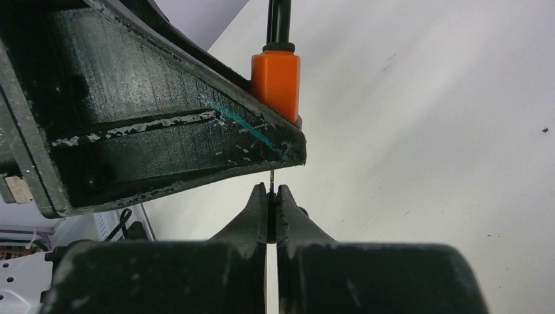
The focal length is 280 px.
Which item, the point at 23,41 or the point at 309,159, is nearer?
the point at 23,41

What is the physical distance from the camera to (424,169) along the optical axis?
30.7 centimetres

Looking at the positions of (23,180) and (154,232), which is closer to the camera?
(23,180)

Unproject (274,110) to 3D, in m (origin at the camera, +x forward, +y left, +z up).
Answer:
(0.107, 0.001, 0.018)

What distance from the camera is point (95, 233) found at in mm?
587

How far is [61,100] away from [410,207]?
31.0 cm

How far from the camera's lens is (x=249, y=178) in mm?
425

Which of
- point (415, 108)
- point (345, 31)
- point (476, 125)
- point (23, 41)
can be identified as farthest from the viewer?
point (345, 31)

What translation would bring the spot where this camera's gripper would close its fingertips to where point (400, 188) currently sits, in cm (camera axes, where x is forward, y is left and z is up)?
(16.3, -14.0, -1.7)

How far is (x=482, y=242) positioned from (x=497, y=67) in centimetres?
18.4

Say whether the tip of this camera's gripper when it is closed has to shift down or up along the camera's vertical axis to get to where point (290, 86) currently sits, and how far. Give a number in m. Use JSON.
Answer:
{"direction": "up", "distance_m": 0.044}

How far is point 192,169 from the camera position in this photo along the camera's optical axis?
0.343 ft

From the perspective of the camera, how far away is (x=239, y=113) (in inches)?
3.95

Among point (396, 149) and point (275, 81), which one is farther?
point (396, 149)

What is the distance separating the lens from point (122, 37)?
86 mm

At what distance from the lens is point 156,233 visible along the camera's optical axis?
497 mm

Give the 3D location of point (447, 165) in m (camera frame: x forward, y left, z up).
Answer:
(0.296, -0.180, -0.008)

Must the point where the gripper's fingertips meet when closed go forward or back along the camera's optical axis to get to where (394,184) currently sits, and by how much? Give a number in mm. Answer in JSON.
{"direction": "forward", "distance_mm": 168}

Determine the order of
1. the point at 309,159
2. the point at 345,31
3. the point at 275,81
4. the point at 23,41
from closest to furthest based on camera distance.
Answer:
the point at 23,41, the point at 275,81, the point at 309,159, the point at 345,31

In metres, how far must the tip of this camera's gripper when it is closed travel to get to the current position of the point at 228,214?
0.29

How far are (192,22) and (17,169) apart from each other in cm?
55.3

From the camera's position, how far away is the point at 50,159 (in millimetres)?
82

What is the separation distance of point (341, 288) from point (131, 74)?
91 mm

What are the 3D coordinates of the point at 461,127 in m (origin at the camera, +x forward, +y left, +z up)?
(0.300, -0.198, 0.033)

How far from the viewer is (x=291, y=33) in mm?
469

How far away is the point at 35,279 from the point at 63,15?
0.38m

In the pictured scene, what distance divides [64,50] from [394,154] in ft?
1.04
